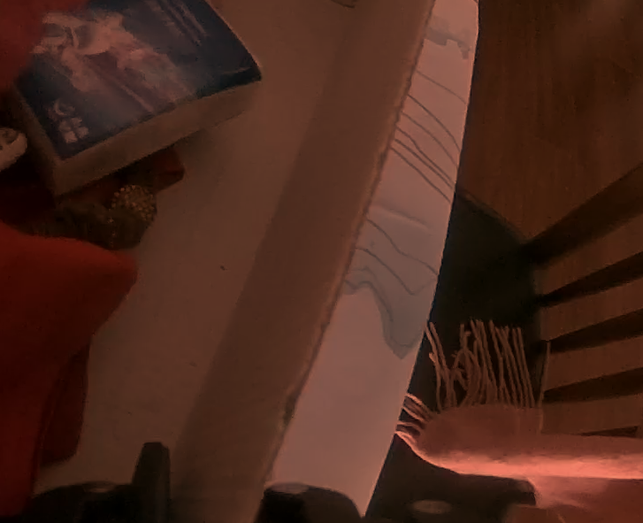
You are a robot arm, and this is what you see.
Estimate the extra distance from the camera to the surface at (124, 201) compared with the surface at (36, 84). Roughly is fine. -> about 0.03 metres
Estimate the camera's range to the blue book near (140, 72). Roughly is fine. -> about 0.18 metres
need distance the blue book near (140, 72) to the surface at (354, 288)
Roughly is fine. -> about 0.11 metres
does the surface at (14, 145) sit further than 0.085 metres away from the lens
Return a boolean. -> true
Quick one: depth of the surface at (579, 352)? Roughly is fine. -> about 0.62 metres
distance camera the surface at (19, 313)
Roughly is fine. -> about 0.14 metres
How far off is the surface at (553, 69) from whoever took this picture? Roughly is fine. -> about 1.47 metres
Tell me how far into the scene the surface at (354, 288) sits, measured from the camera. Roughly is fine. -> about 0.24 metres
